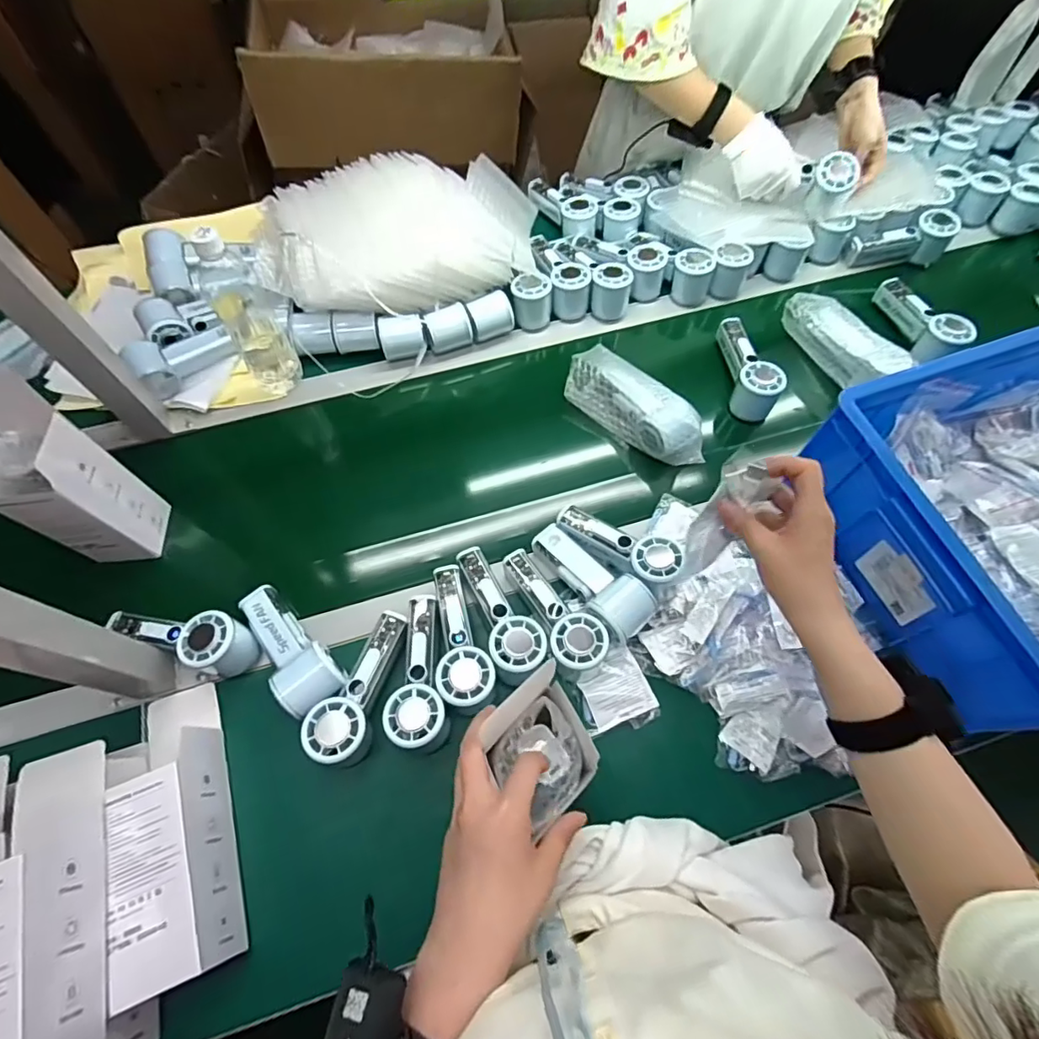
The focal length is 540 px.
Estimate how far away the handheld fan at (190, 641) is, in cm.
56.9
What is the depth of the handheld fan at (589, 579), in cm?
60.5
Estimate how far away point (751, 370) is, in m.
0.72
